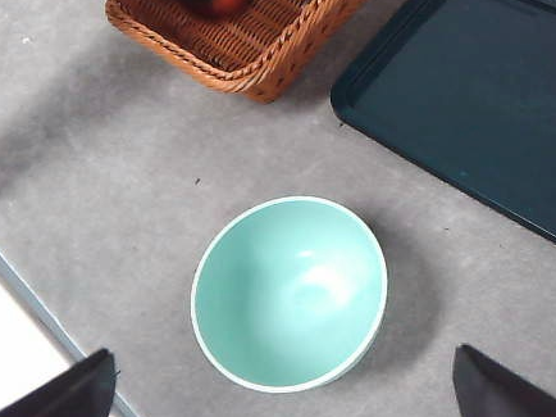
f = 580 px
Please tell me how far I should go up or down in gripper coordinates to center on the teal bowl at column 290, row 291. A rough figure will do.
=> Down 0.11 metres.
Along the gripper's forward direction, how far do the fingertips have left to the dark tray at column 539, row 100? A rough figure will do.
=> 0.30 metres.
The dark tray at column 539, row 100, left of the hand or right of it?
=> Right.
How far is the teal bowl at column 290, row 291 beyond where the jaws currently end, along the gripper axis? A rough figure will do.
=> 0.25 metres.
